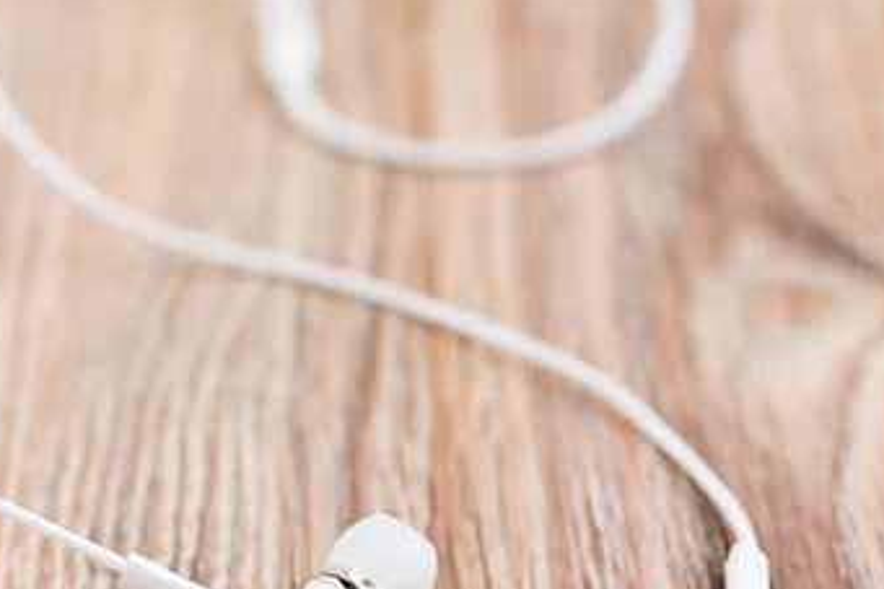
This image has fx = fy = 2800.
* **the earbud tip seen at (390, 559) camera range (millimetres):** 320
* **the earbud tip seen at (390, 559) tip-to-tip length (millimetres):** 12
